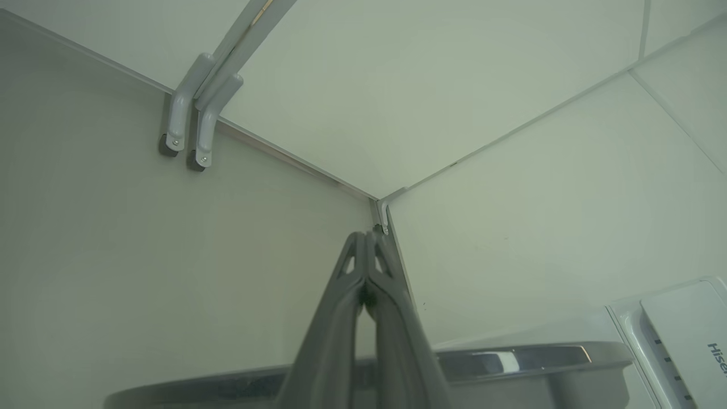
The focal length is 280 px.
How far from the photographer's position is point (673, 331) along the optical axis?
30.1cm

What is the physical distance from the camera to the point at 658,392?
0.988 ft
